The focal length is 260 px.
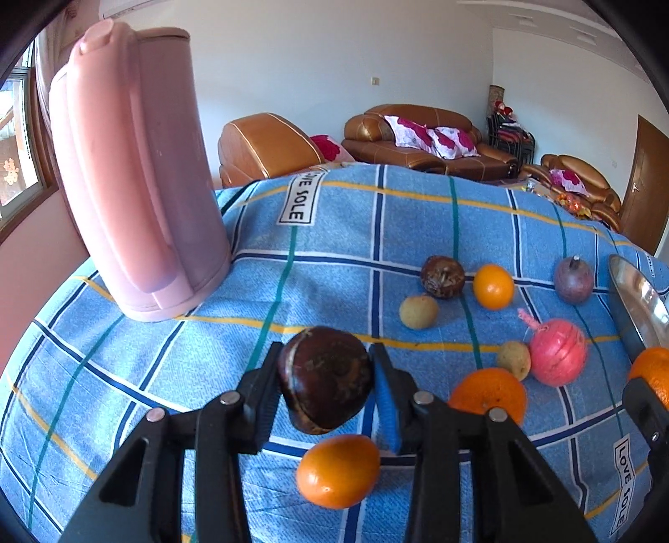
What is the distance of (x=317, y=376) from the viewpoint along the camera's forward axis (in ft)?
0.29

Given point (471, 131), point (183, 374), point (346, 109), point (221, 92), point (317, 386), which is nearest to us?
point (317, 386)

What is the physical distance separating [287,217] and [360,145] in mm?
2213

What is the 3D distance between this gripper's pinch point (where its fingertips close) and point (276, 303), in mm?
78

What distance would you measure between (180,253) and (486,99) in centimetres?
463.5

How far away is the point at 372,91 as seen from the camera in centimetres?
204.8

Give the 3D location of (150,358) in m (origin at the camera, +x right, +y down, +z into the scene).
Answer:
(-0.136, 0.056, 0.158)

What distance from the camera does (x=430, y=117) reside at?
7.317ft

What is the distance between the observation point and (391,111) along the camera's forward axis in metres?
2.07

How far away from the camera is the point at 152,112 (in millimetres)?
100

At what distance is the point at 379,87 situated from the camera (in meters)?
2.05

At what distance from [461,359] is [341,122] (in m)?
2.59

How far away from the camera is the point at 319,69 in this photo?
1.70 m

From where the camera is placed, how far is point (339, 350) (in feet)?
0.32

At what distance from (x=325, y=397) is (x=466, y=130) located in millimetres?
3623

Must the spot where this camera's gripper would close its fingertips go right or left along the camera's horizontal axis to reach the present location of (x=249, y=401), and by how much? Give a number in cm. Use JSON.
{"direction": "left", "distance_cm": 2.6}

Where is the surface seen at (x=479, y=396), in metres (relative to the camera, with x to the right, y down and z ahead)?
(0.076, 0.055, 0.102)

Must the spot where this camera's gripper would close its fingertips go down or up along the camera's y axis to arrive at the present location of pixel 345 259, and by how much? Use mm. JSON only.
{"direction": "up", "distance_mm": 58}

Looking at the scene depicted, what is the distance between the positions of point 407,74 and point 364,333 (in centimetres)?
317.4

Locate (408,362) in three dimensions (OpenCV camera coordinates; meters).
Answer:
(0.054, 0.050, 0.157)

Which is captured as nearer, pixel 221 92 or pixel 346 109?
pixel 221 92

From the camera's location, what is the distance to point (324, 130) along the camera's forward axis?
2128 millimetres

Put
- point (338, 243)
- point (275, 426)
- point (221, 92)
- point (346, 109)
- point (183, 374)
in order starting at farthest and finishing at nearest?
point (346, 109)
point (221, 92)
point (338, 243)
point (183, 374)
point (275, 426)

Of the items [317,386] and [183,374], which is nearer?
[317,386]

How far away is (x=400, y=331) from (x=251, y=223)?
7.24 inches

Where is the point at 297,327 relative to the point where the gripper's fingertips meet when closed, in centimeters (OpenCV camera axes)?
(-2.0, -0.5, 4.6)

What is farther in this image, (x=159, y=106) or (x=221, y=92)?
(x=221, y=92)
